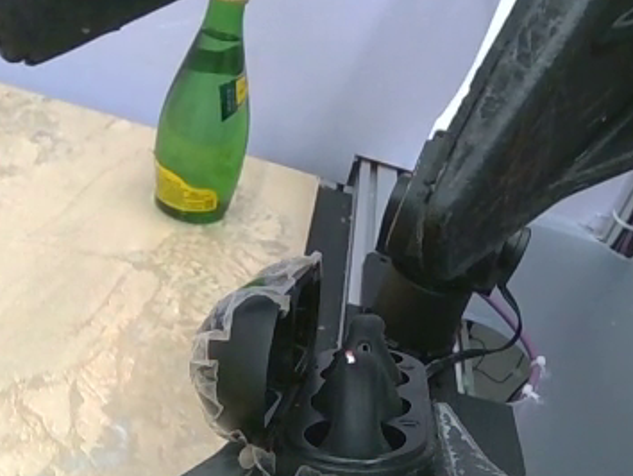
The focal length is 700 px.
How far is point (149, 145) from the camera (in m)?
0.64
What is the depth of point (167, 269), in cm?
50.1
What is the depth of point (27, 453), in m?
0.35
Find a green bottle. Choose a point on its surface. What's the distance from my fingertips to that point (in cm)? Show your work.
Where the fingertips would meet: at (360, 419), depth ≈ 14.8 cm
Green bottle: at (202, 127), depth ≈ 51.2 cm
Ahead = object depth − fingertip depth = 51.2 − 14.8 = 36.4 cm
Right of the fingertips ≈ -13.7 cm
Down from the fingertips ≈ -15.4 cm
Distance = √(ahead² + right² + down²) = √(36.4² + (-13.7)² + (-15.4)²) = 41.8 cm
